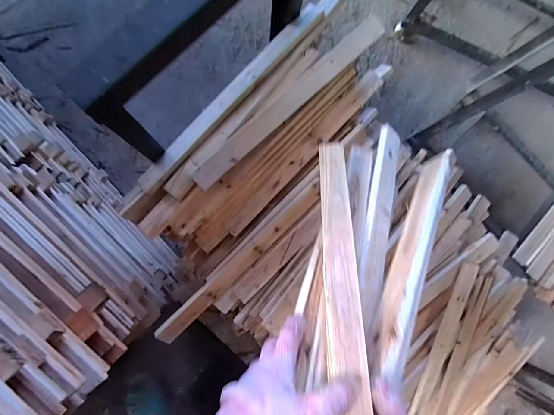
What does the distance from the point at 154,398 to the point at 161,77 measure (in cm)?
130.6

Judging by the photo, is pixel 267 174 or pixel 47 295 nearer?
pixel 47 295

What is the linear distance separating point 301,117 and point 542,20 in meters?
1.901

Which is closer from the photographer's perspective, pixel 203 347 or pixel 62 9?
pixel 203 347

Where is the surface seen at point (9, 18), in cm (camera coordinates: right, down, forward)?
(-120.7, -85.2, 150.1)

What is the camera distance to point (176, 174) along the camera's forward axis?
0.641 meters

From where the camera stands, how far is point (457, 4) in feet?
5.765

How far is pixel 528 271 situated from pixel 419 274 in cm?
151.6

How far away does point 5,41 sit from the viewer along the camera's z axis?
1.502 meters

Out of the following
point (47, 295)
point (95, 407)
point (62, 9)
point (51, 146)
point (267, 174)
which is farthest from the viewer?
point (62, 9)

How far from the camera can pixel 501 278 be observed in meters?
0.895

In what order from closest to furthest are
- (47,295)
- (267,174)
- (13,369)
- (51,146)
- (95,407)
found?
1. (13,369)
2. (47,295)
3. (267,174)
4. (95,407)
5. (51,146)

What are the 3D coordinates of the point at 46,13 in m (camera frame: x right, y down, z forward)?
(-1.074, -0.902, 1.551)

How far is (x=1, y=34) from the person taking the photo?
58.79 inches

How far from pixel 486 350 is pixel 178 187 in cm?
111.7

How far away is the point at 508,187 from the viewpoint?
5.521 feet

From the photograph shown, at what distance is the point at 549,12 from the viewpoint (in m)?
1.732

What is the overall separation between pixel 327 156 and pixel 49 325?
1.556ft

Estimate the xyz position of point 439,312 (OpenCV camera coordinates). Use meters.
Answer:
(0.408, 0.264, 0.829)

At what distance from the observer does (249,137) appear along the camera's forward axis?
641 millimetres

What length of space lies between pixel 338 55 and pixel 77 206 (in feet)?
2.658

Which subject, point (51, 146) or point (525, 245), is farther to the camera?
point (525, 245)

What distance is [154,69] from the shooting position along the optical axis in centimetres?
44.7
